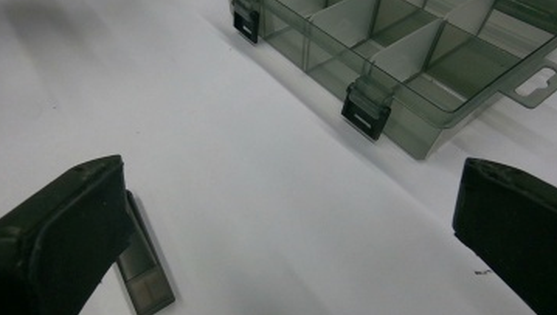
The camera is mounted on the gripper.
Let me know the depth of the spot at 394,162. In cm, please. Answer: 19.2cm
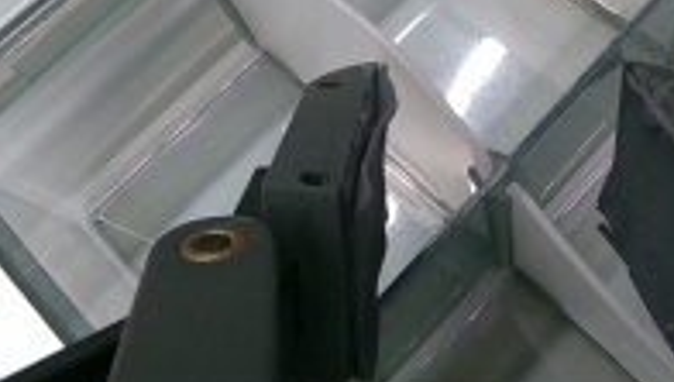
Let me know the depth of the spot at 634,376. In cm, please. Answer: 11.2cm
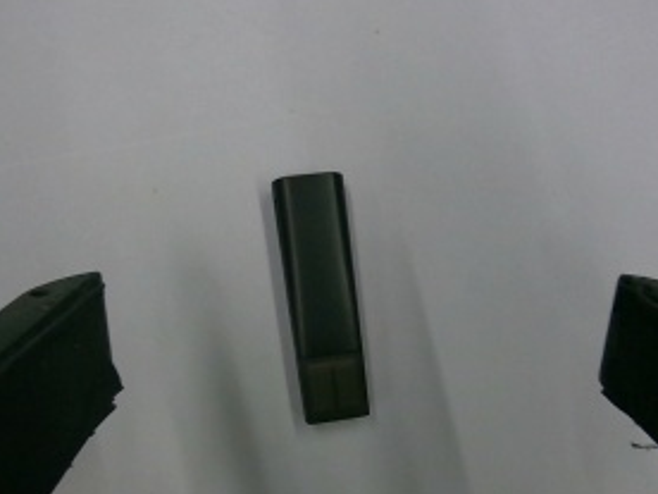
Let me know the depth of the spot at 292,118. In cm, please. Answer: 14.3cm
